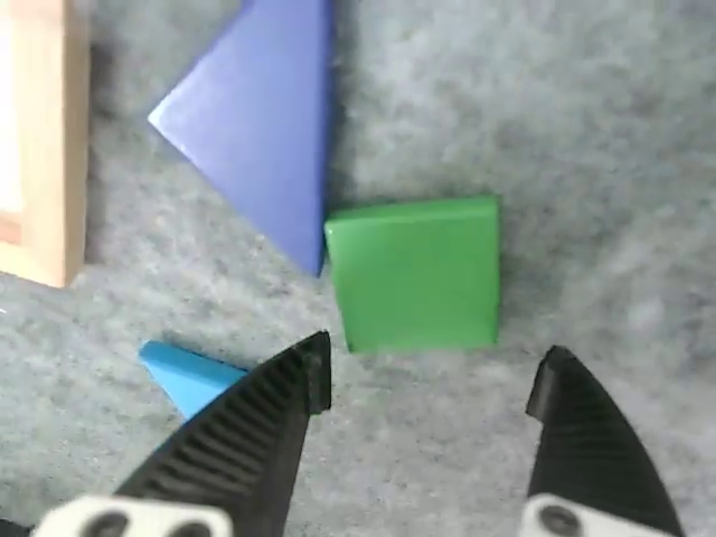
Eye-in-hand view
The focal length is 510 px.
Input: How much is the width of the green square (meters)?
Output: Approximately 0.034 m.
